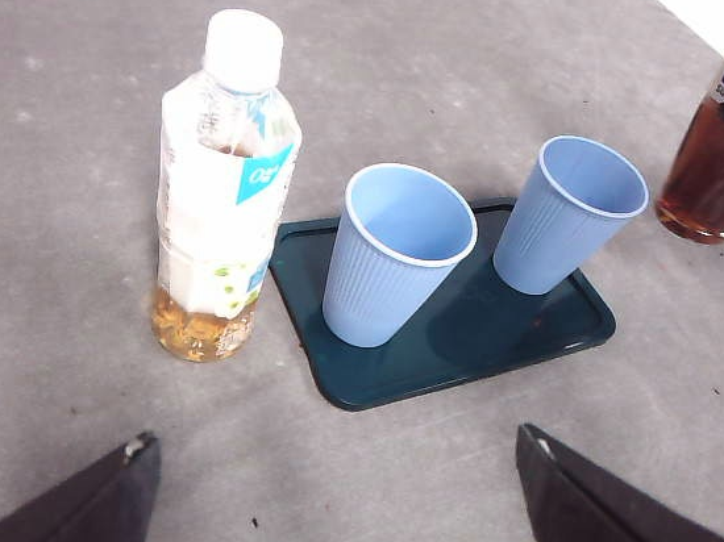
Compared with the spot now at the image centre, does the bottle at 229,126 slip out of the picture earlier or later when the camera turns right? Earlier.
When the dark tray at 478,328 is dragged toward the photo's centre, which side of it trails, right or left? Right.
